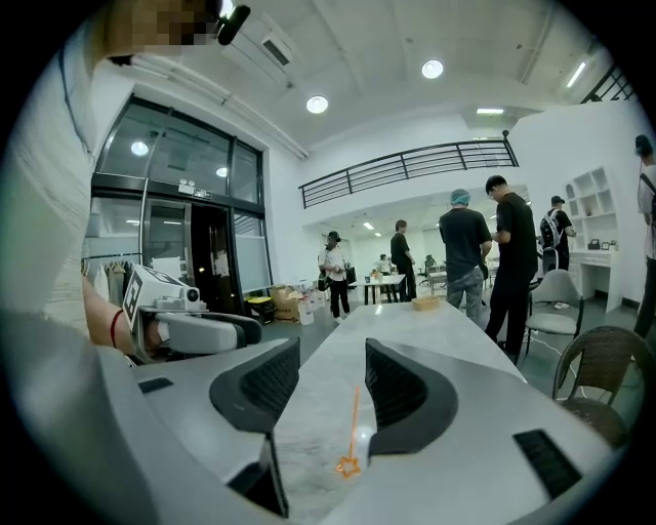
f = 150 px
> So how far away from us is pixel (460, 244) in this picture? Answer in a sentence.
Seen from the camera, pixel (460, 244) lies at a depth of 1.08 metres.
> Locate the small wooden tray and estimate the distance from the camera (m).
(424, 303), 0.83 metres
